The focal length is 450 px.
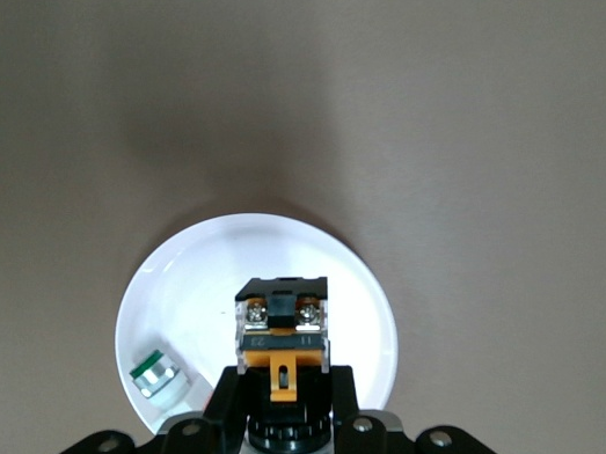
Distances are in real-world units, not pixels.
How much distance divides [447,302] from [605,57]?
0.185 metres

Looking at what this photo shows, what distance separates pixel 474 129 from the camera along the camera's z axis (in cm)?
28.3

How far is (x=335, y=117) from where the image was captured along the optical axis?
286 millimetres

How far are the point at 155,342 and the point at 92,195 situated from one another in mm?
108

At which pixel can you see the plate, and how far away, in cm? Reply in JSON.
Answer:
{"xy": [337, 271], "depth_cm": 29.6}

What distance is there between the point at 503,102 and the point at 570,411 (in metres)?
0.221

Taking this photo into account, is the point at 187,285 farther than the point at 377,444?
Yes

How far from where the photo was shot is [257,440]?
14.2 centimetres

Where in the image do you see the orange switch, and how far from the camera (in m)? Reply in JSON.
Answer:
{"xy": [283, 348], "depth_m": 0.137}

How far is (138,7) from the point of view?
0.281 m

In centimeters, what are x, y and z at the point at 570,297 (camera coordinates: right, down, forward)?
(18.2, 4.8, 29.7)

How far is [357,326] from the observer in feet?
0.987

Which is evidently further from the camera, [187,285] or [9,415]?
[9,415]

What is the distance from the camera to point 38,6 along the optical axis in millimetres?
284

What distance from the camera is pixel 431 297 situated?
30.2 centimetres

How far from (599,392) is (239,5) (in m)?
0.356

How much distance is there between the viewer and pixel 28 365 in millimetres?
322

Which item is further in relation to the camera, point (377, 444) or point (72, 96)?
point (72, 96)

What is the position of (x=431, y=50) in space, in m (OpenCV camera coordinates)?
(0.081, -0.111, 0.277)
